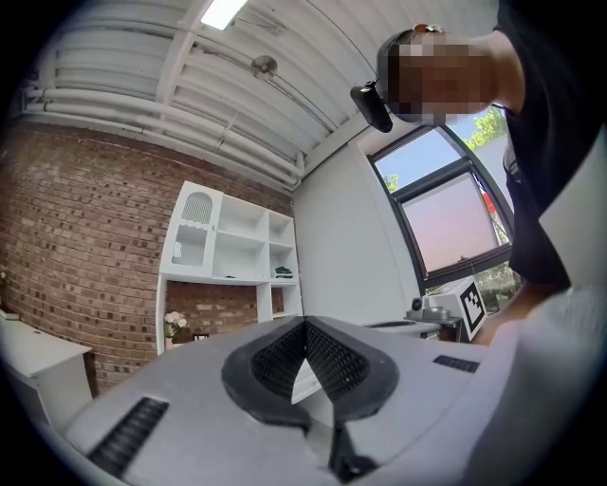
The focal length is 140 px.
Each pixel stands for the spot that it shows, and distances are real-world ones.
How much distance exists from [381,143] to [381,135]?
121 mm

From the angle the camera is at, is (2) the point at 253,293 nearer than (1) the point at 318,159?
Yes

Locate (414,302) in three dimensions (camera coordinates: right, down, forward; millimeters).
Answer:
(175, 96, 187)

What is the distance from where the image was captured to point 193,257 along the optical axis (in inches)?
30.25

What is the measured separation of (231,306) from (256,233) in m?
0.709

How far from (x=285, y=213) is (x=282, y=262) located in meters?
0.839

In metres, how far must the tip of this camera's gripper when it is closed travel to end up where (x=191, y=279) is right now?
1.047

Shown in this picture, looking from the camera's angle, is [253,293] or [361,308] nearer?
[361,308]

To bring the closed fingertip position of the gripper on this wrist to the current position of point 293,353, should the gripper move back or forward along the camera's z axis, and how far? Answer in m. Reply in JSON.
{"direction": "back", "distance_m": 0.027}

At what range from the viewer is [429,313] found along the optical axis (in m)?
0.155

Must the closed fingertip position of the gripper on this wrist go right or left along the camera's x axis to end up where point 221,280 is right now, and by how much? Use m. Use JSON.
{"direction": "left", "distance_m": 0.576}

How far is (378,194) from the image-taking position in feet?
4.030

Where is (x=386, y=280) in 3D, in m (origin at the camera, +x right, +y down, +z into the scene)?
(0.647, 0.303, 1.042)

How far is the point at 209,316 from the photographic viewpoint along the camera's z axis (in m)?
0.925

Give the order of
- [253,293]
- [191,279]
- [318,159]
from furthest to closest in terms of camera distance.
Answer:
[318,159]
[253,293]
[191,279]

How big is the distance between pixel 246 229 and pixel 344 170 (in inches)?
51.26

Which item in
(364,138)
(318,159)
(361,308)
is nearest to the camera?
(361,308)

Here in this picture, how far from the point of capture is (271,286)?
1.189 meters

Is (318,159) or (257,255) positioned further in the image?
(318,159)

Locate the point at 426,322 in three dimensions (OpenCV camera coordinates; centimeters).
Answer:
(16.4, 10.8, 14.6)

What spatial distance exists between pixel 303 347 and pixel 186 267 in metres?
0.922

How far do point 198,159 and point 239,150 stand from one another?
0.510 m

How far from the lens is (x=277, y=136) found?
5.305 feet

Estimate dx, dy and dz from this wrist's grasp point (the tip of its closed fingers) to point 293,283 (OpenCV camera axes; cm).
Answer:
(-11.5, 30.6, 112.6)

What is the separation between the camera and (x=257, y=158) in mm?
1497

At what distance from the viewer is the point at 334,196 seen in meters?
1.599

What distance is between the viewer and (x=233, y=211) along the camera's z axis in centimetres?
123.4
